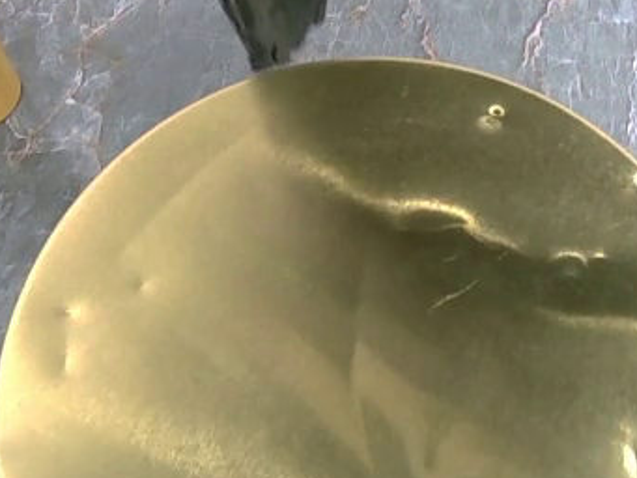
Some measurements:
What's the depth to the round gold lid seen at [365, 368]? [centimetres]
About 7.7cm.
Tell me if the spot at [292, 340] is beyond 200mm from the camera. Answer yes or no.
No.
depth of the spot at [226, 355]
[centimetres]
About 7.9cm.
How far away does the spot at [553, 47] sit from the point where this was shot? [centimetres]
About 19.4cm.
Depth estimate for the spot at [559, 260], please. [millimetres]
About 80mm.
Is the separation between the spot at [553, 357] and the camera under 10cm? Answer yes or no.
Yes.
